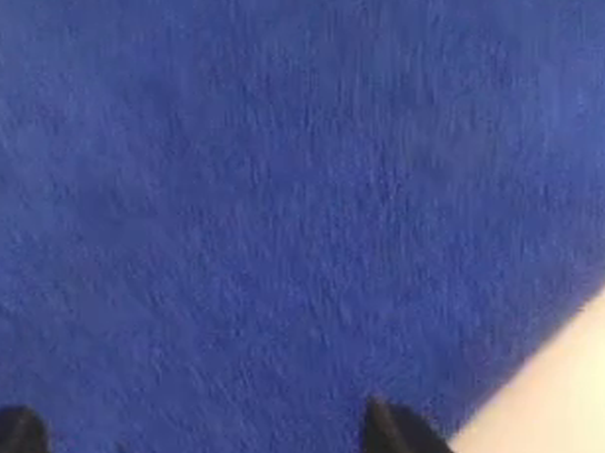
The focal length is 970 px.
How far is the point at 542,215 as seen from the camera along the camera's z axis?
202 millimetres

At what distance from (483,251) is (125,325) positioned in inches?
2.88

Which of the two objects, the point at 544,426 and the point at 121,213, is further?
the point at 544,426

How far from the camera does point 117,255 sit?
167 millimetres

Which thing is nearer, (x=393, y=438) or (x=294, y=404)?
(x=393, y=438)

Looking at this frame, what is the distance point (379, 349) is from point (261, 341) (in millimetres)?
24

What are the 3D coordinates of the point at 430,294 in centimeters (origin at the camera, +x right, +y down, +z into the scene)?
(2.4, 1.3, 19.1)

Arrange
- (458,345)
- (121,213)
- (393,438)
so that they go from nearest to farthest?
(393,438) → (121,213) → (458,345)

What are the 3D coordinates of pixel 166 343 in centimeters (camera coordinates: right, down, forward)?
(-2.4, 2.1, 17.1)

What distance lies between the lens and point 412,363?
0.622 feet

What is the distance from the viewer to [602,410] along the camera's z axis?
21.2cm

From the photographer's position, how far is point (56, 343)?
0.16 meters

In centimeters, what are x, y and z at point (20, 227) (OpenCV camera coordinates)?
(-4.8, 0.0, 16.0)

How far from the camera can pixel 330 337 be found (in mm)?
183

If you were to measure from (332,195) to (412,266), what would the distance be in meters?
0.02

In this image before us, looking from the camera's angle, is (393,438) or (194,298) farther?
(194,298)

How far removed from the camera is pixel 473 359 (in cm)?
19.5

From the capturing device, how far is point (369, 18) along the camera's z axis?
0.19 metres

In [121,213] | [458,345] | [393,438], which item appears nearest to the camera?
[393,438]

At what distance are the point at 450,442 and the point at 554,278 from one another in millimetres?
103

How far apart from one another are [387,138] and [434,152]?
0.41 inches

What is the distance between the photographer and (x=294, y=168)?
0.592ft
